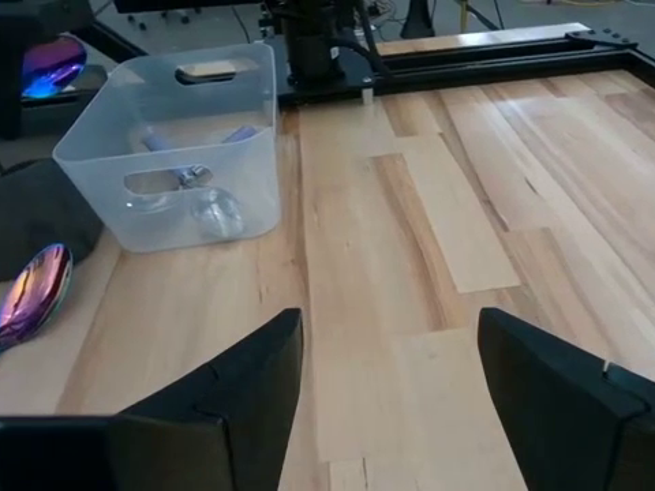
left or right of the gripper, the iridescent spoon seen at 33,295? Tell me briefly.
The iridescent spoon seen at 33,295 is positioned to the gripper's left.

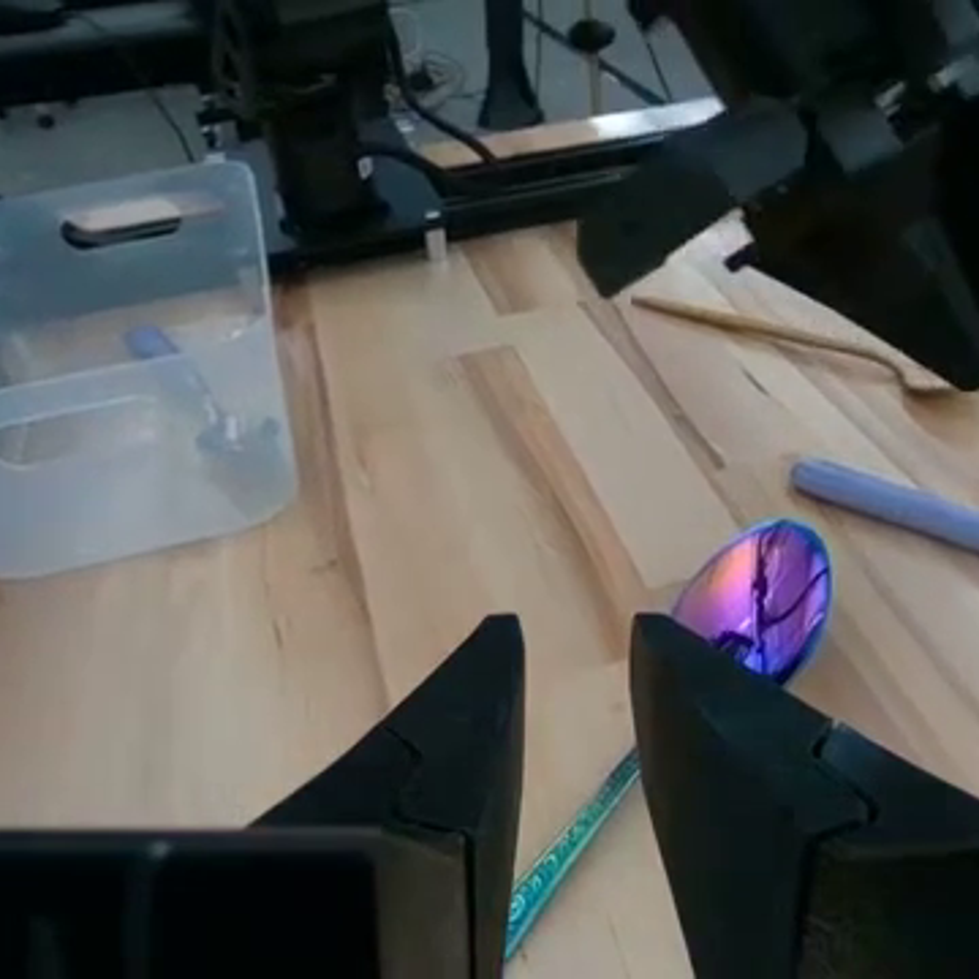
left or right of the gripper, the iridescent teal-handled spoon seen at 757,605? Tell me briefly.
The iridescent teal-handled spoon seen at 757,605 is positioned to the gripper's right.

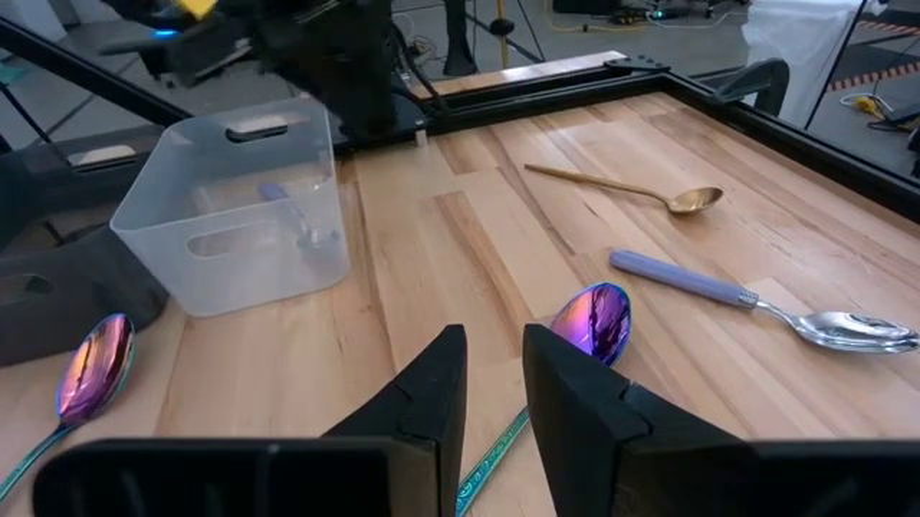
left or right of the gripper, the lavender-handled silver spoon seen at 762,305? Tell me briefly.
The lavender-handled silver spoon seen at 762,305 is positioned to the gripper's right.

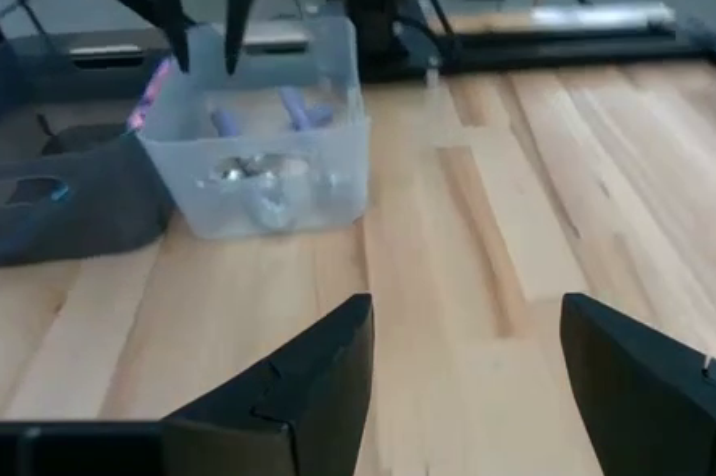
left or right of the gripper, the grey tray seen at 25,186? Tell me briefly.
The grey tray seen at 25,186 is positioned to the gripper's left.

